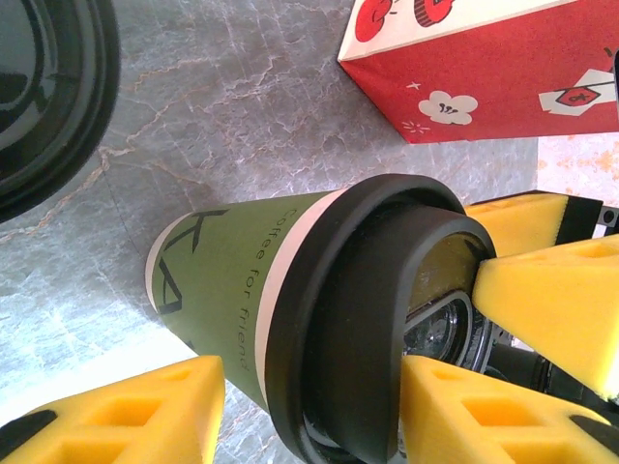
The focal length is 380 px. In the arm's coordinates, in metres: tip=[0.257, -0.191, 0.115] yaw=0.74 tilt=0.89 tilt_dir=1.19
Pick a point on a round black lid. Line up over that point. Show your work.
Round black lid: pixel (59, 43)
Spot straight below the gripper: (309, 373)
Gap right in the picture ≈ -0.036 m
Gap up in the picture ≈ 0.082 m
Picture right, in the arm's axes = (cos(yaw), sin(yaw)) = (cos(0.74), sin(0.74)) = (0.738, 0.674)
Picture up, in the arm's axes = (-sin(yaw), cos(yaw)) = (-0.674, 0.738)
Move = gap right * picture right + gap up * picture up = -0.036 * (0.738, 0.674) + 0.082 * (-0.674, 0.738) = (-0.082, 0.036) m
Target = tip + move = (0.257, -0.191) + (-0.082, 0.036) = (0.175, -0.155) m
Length of the move = sqrt((-0.082)^2 + 0.036^2) = 0.090 m
Already lined up (within 0.02 m)? 0.090 >= 0.02, so no
